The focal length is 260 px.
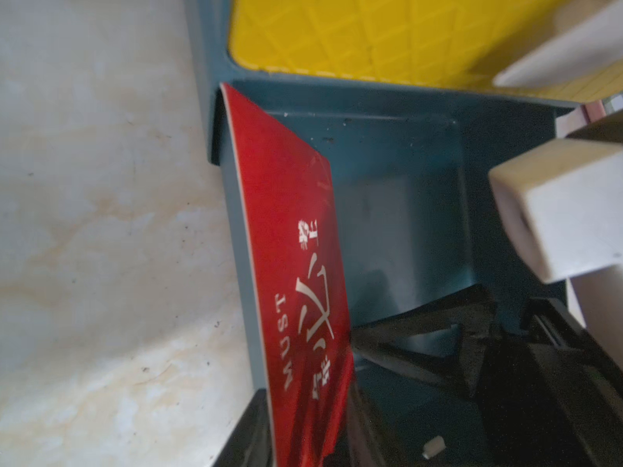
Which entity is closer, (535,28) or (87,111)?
(535,28)

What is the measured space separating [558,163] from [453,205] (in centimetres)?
13.3

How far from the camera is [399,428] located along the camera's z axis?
164mm

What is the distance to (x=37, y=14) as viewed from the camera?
10.9cm

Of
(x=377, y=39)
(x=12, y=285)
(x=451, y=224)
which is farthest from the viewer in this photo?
(x=451, y=224)

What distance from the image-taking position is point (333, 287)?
0.398ft

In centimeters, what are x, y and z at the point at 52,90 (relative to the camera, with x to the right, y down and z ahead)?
(-10.9, -5.7, 10.9)

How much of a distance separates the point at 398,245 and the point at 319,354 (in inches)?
3.98

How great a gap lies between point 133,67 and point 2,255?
0.092 m

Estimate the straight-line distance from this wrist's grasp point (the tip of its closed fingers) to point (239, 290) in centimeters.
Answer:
6.1

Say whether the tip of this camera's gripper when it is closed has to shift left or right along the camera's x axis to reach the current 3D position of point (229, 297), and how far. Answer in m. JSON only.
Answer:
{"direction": "left", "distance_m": 0.040}

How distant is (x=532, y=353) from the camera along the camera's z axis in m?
0.103

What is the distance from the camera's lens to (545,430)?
0.090 meters

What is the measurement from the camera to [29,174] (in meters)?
0.104

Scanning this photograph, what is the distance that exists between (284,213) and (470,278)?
0.610 feet

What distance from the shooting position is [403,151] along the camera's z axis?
0.172 m

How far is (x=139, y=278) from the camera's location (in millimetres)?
118

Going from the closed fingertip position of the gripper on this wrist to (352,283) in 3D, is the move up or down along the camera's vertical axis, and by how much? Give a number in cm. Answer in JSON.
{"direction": "up", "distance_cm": 2.5}

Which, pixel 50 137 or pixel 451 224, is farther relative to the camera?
pixel 451 224

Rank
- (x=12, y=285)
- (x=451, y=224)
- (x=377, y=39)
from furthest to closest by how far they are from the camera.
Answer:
(x=451, y=224), (x=12, y=285), (x=377, y=39)

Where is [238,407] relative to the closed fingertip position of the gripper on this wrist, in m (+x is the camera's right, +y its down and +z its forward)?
(-0.036, 0.031, 0.040)

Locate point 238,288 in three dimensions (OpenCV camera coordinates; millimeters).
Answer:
(-39, 28, 136)

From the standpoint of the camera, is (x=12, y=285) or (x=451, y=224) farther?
(x=451, y=224)

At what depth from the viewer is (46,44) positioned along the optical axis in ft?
0.359

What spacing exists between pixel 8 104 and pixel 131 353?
108 millimetres

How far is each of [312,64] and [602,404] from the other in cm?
13.2

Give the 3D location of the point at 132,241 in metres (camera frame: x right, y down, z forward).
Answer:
(-0.083, 0.004, 0.118)
